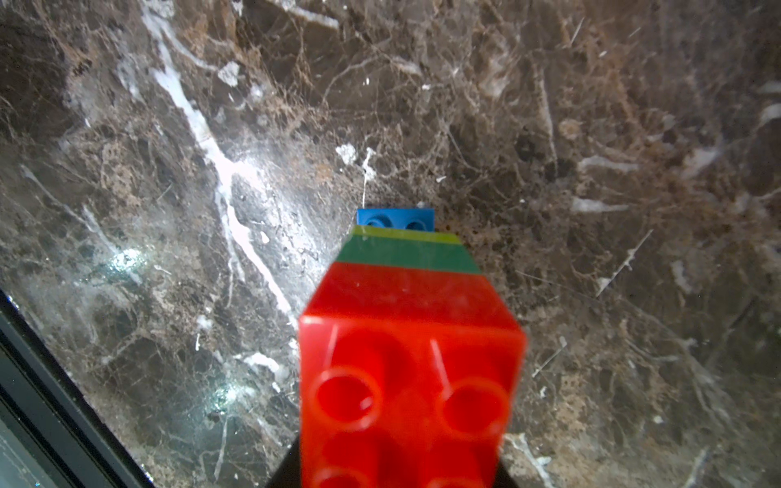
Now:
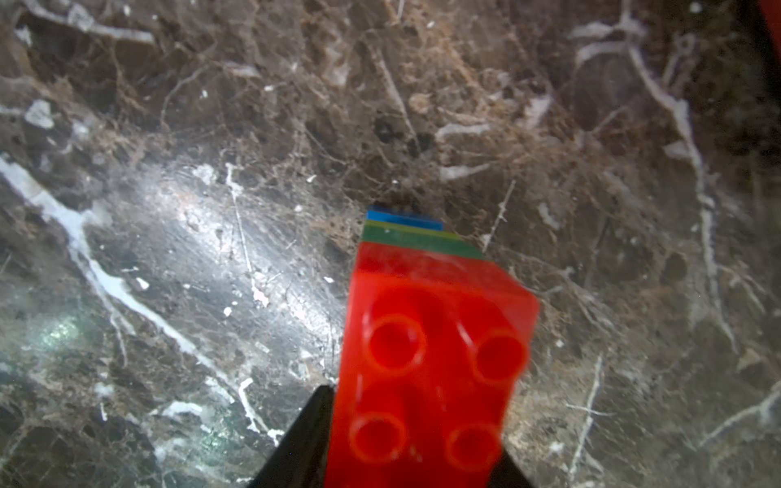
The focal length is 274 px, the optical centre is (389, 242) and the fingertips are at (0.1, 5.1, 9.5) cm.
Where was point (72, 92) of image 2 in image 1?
[259, 59]
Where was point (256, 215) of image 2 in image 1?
[380, 201]
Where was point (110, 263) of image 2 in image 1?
[244, 213]
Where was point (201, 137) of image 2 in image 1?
[353, 119]
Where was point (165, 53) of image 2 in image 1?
[344, 40]
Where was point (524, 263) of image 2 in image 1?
[639, 319]
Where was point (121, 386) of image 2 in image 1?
[219, 324]
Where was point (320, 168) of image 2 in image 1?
[452, 171]
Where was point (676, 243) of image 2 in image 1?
out of view
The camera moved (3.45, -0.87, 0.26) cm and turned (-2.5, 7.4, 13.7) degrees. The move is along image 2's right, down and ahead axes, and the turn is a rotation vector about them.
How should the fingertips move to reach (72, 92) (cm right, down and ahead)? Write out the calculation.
Match in image 1: (259, 59)
Lens distortion: small
Without the rotation = (259, 59) rotated by (2.5, -7.4, -13.7) degrees = (160, 69)
Shift in x = 160 - 72 = 88 px
Pixels from centre = 160 - 389 = -229 px
Depth = (focal length · move right - pixels from centre · move ahead) / shift = (274 · 3.45 - (-229) · 0.26) / 88 = (945.3 - (-59.54)) / 88 = 1004.84 / 88 = 11.4 cm
Right of the camera ≈ -13.3 cm
Down from the camera ≈ -5.9 cm
Offset = (right, down, depth) - fingertips = (-13.3, -5.9, 11.4) - (0.1, 5.1, 9.5) = (-13.4, -11.0, 1.9) cm
Between the fingers? no
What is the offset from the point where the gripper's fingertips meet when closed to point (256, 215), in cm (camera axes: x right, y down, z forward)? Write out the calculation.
Match in image 1: (380, 201)
Lens distortion: small
Without the rotation = (380, 201) rotated by (2.5, -7.4, -13.7) degrees = (333, 196)
Shift in x = 333 - 256 = 77 px
Pixels from centre = 333 - 389 = -56 px
Depth = (focal length · move right - pixels from centre · move ahead) / shift = (274 · 3.45 - (-56) · 0.26) / 77 = (945.3 - (-14.56)) / 77 = 959.86 / 77 = 12.5 cm
Right of the camera = (x - centre x) · depth / focal length = (256 - 389) · 12.5 / 274 = -6.1 cm
Down from the camera = (y - centre y) · depth / focal length = (215 - 242) · 12.5 / 274 = -1.2 cm
Offset = (right, down, depth) - fingertips = (-6.1, -1.2, 12.5) - (0.1, 5.1, 9.5) = (-6.2, -6.3, 3.0) cm
Between the fingers? no
